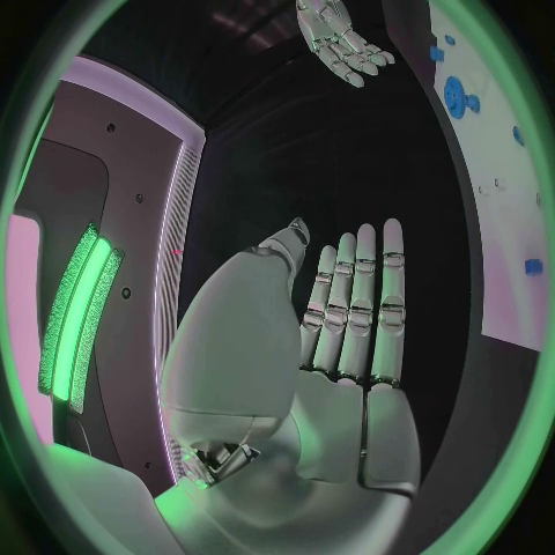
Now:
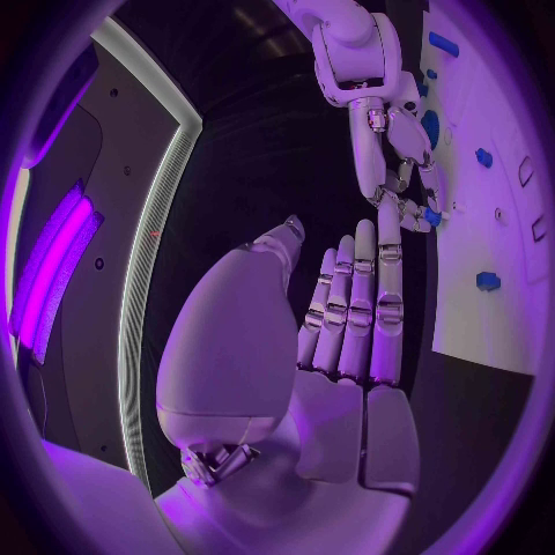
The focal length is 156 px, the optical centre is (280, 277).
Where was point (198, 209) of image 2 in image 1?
[215, 220]
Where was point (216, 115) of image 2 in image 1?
[217, 122]
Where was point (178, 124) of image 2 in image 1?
[181, 140]
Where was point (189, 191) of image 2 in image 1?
[203, 203]
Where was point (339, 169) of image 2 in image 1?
[354, 148]
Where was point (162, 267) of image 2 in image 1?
[188, 283]
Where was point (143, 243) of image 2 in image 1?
[167, 263]
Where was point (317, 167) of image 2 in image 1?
[331, 150]
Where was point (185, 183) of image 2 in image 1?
[198, 196]
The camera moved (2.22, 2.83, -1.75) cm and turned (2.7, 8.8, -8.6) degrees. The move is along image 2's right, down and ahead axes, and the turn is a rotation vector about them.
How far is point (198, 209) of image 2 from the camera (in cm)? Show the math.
Same point in image 1: (215, 220)
Lens distortion: too large to triangulate
Depth ~ 103.2 cm
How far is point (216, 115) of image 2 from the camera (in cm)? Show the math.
Same point in image 1: (217, 122)
Lens distortion: too large to triangulate
Depth ~ 131.2 cm
